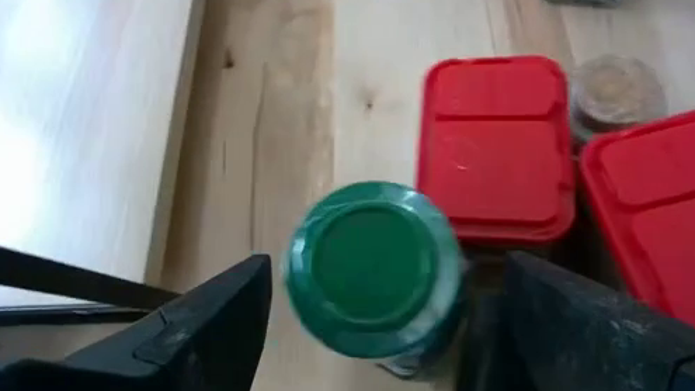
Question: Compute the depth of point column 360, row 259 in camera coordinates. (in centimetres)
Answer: Maybe 10 centimetres.

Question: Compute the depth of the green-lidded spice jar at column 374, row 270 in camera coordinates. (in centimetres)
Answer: Maybe 10 centimetres.

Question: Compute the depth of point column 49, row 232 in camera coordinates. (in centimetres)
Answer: Maybe 22 centimetres.

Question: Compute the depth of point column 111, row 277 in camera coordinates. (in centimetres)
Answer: Maybe 18 centimetres.

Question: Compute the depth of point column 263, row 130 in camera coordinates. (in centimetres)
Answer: Maybe 27 centimetres.

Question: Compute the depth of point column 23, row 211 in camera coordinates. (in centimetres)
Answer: Maybe 23 centimetres.

